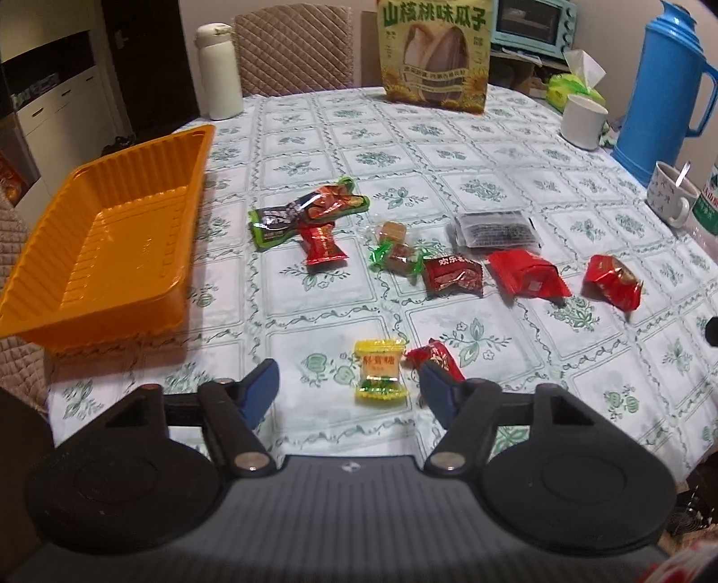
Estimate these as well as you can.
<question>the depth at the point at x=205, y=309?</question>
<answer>That's 24.5cm.</answer>
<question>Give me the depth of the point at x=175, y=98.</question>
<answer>Somewhere near 232.8cm.</answer>
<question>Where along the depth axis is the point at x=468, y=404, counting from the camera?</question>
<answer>I'd estimate 8.3cm.</answer>
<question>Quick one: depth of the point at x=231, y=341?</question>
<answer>Somewhere near 22.5cm.</answer>
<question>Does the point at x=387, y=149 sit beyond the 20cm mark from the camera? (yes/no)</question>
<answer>yes</answer>
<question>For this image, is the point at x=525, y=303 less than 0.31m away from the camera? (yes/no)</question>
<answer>yes</answer>
